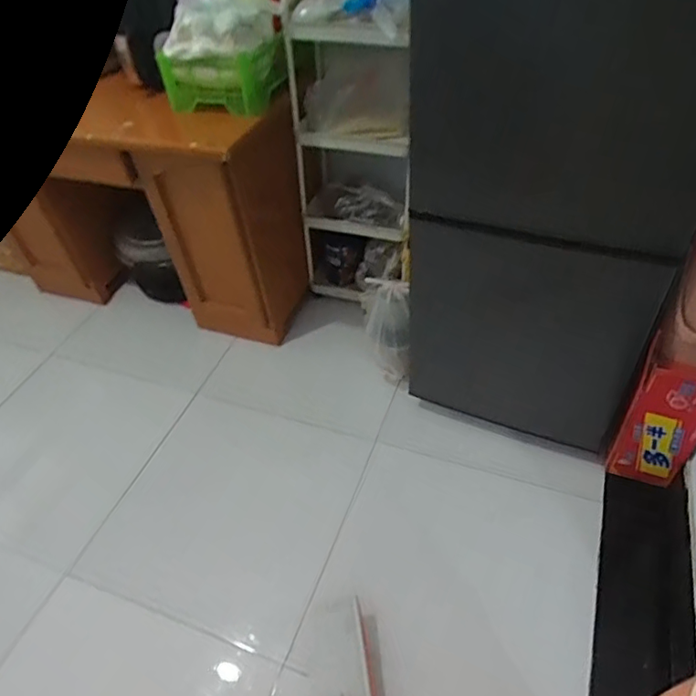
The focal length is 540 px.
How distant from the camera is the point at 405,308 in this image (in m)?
1.560

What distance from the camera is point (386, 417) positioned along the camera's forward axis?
5.136 ft

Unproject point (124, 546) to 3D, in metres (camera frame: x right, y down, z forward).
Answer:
(-0.605, 0.538, 1.475)

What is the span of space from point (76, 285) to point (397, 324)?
1261 mm

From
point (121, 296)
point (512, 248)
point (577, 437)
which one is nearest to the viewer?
point (512, 248)

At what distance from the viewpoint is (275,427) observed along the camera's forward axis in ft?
5.466

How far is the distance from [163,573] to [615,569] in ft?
3.800

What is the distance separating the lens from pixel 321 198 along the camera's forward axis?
1752mm

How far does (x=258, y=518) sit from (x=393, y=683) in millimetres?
630

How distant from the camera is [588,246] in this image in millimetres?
1035

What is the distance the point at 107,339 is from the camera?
77.63 inches

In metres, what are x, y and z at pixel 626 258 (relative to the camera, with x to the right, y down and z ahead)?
(0.517, -0.166, 1.012)

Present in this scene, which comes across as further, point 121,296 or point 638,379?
point 121,296

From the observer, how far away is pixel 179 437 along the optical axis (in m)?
1.623

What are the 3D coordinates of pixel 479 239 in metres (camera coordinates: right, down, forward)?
(0.276, -0.226, 1.137)

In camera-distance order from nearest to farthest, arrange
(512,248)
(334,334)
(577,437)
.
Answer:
(512,248) → (577,437) → (334,334)

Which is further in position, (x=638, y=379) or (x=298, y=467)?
(x=298, y=467)

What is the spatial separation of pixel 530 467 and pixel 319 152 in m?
1.195

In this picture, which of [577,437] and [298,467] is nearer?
[577,437]

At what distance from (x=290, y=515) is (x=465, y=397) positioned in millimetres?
620

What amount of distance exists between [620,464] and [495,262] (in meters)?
0.650

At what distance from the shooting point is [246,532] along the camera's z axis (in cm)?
158.1

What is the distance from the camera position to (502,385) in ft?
4.640
